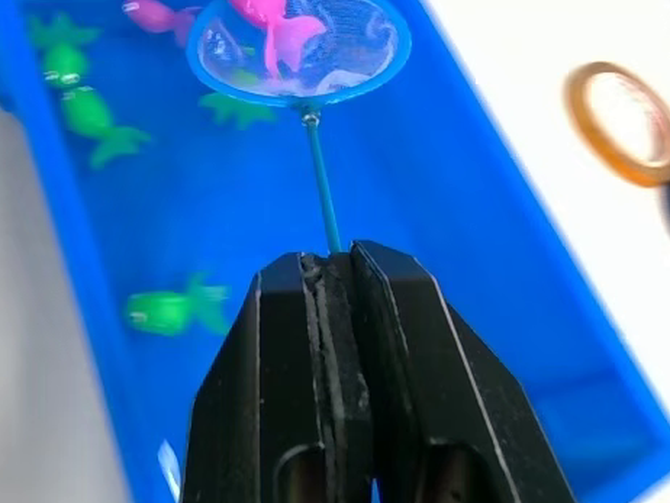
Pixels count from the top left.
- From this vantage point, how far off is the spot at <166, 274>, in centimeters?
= 22.2
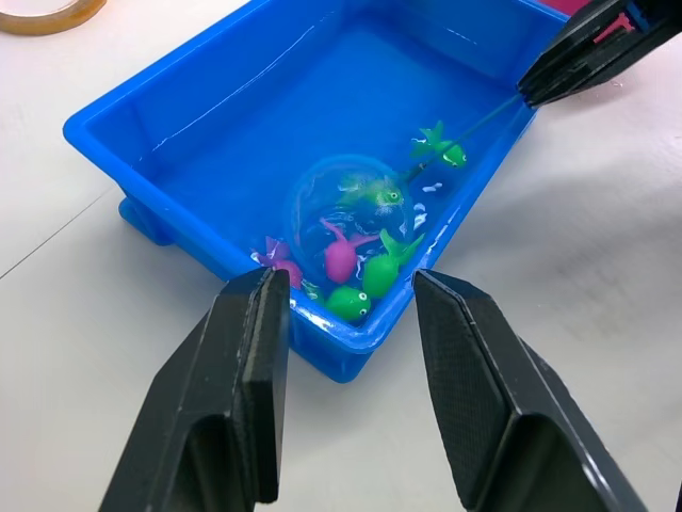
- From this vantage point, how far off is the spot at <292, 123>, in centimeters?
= 29.1
